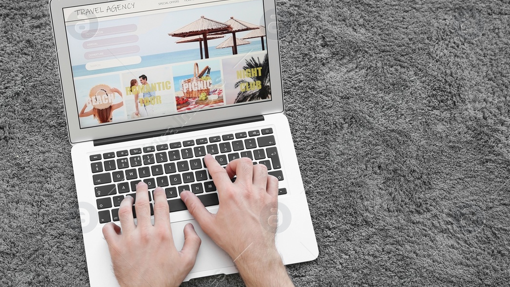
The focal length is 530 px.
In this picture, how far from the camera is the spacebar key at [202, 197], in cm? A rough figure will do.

Along the camera's viewing axis, the spacebar key at [202, 197] is 78 centimeters out.

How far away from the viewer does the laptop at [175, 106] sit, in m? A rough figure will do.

The depth of the laptop at [175, 106] is 0.78 meters.

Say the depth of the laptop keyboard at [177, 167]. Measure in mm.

Along the camera's viewing axis, the laptop keyboard at [177, 167] is 789 millimeters out.

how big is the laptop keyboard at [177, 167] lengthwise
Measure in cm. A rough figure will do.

The estimate for the length of the laptop keyboard at [177, 167] is 28 centimeters.

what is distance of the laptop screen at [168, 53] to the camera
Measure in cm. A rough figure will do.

The distance between the lens and the laptop screen at [168, 53] is 76 centimeters.

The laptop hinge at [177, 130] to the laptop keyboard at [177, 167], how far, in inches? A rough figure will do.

Measured in 3D, the distance from the laptop hinge at [177, 130] to the laptop keyboard at [177, 167] is 2 inches.

